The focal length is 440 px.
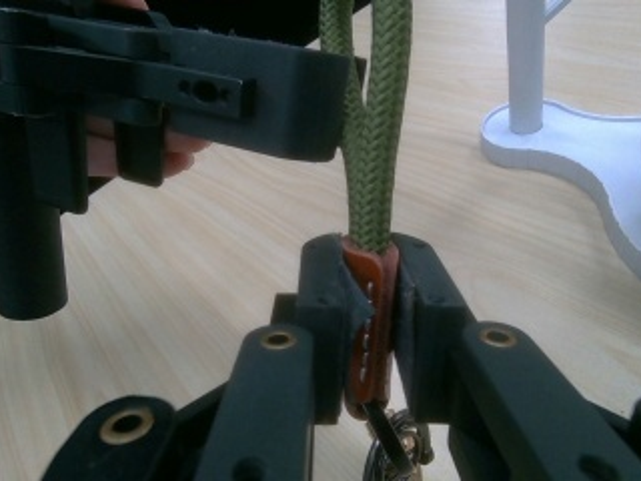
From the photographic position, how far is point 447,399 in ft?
0.253

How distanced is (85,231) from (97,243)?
0.032 m

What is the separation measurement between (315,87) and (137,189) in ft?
1.235

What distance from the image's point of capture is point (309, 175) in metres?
0.352

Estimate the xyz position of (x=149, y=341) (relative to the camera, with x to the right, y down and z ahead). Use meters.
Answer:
(-0.111, 0.065, 0.282)

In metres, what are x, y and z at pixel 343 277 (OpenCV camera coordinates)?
(0.005, 0.007, 0.086)

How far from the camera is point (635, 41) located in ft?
1.106

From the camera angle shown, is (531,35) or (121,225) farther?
(121,225)

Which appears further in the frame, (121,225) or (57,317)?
(121,225)

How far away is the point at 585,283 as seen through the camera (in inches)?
8.40

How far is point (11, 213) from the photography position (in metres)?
0.170

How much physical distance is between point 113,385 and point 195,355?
0.055 metres

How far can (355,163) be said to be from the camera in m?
0.085

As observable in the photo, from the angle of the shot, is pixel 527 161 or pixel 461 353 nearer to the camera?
pixel 461 353

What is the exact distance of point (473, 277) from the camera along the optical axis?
237 millimetres

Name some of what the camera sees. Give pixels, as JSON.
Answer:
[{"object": "metal ring", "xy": [395, 441]}]

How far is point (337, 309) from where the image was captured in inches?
2.93

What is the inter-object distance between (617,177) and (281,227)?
20.9 centimetres
